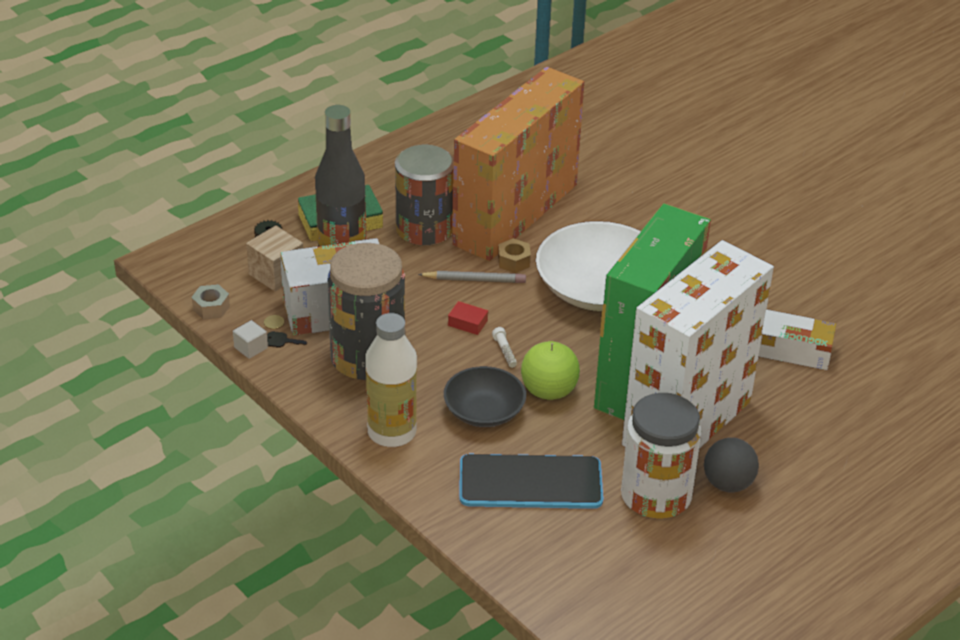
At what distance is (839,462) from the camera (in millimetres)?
1925

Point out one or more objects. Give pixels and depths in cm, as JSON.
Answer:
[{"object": "nut", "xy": [210, 302], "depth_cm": 207.6}]

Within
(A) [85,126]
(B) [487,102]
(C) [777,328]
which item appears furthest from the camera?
(A) [85,126]

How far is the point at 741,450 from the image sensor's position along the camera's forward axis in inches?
72.97

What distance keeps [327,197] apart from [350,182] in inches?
1.34

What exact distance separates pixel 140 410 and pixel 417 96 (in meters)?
1.070

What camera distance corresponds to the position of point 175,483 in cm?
281.4

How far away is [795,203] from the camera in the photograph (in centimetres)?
228.8

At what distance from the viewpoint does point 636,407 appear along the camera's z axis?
180.6 cm

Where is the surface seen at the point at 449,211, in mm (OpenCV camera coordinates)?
(-38, -136, 2181)

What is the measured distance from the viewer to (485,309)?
6.835 ft

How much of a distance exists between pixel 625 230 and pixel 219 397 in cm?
104.1

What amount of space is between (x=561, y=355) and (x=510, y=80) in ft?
2.173

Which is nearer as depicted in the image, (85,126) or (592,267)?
(592,267)

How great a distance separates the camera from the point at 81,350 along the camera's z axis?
3053mm

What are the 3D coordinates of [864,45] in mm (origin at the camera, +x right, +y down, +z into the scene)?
(573, -409, 2592)

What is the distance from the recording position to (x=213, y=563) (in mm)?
2687

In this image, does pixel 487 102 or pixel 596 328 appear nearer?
pixel 596 328
